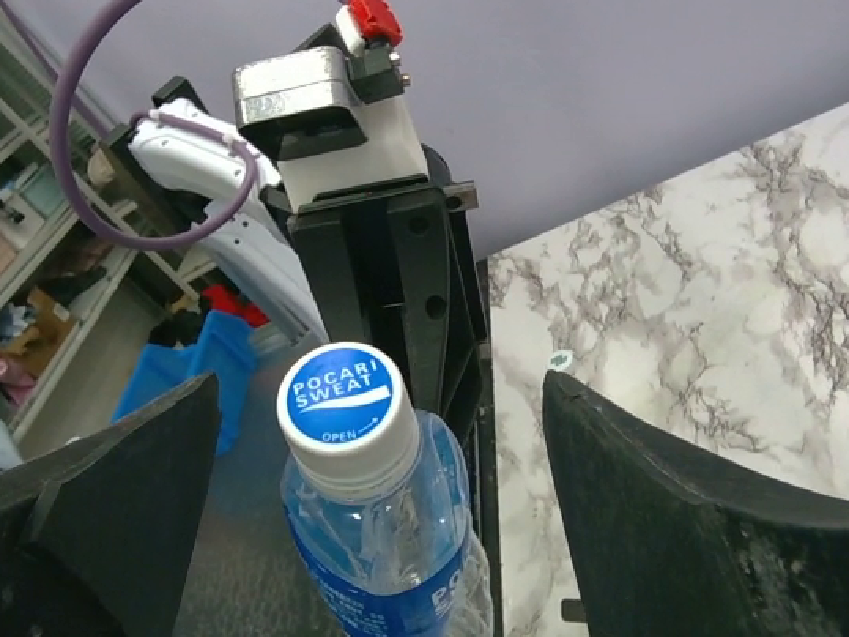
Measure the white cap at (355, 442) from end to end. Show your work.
Physical size ≈ 3.6 cm
Opposite edges: (322, 348), (374, 495)
Apparent size = √((374 - 322)² + (495 - 348)²) = 156 px
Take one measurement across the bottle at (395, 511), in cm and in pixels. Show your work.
Physical size ≈ 4.9 cm
Opposite edges: (293, 536), (468, 494)
Apparent size = √((468 - 293)² + (536 - 494)²) = 180 px
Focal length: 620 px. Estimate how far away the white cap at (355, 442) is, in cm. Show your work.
Depth = focal length × physical size / apparent size = 620 × 3.6 / 156 = 14.3 cm
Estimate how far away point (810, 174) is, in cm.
64.1
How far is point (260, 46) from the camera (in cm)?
71.7
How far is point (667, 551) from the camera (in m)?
0.077
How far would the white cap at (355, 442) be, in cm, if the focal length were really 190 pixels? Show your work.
Depth = focal length × physical size / apparent size = 190 × 3.6 / 156 = 4.4 cm
